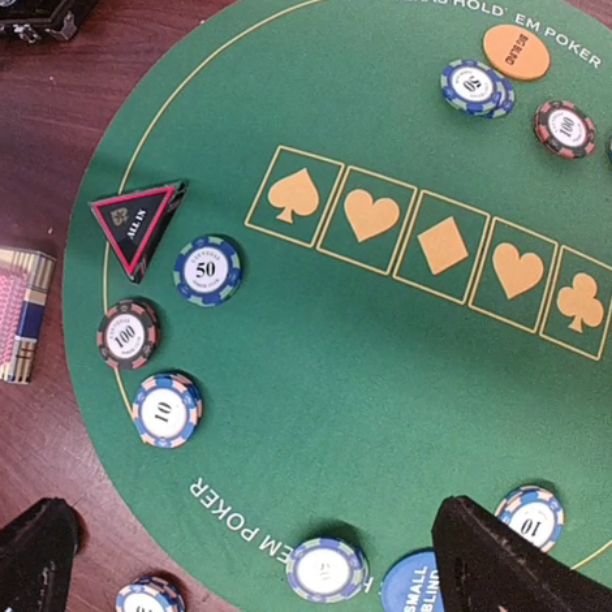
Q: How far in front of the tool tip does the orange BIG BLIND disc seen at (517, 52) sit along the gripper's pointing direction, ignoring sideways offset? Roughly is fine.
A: Looks like 0.22 m.
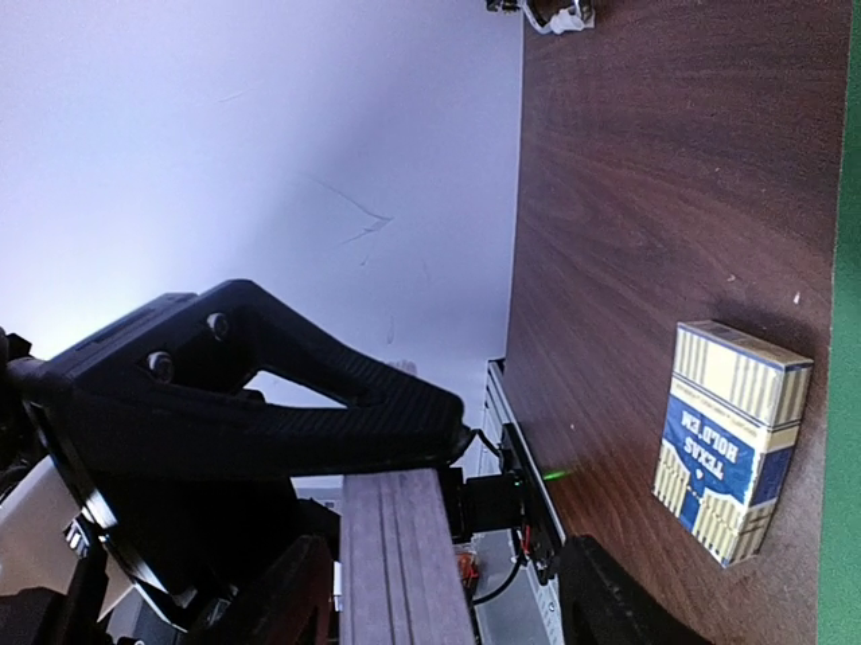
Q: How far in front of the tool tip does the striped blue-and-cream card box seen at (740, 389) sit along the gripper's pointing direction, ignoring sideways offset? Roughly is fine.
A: Looks like 0.06 m.
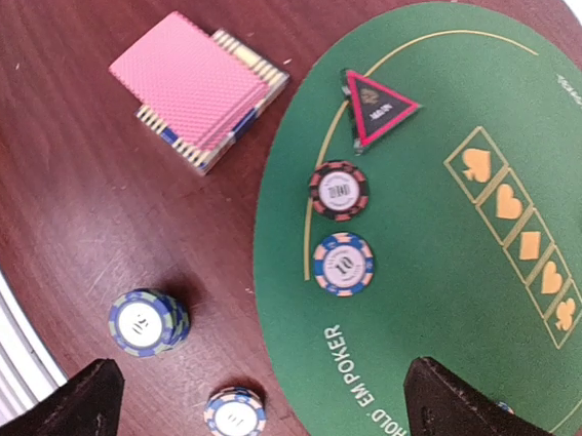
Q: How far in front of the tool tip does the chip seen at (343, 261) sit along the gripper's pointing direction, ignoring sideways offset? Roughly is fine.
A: Looks like 0.13 m.
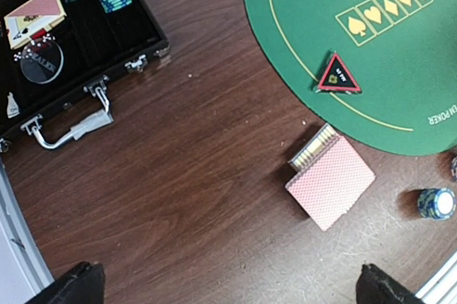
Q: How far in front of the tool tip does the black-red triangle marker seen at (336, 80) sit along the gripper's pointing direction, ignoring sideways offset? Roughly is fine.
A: Looks like 0.31 m.
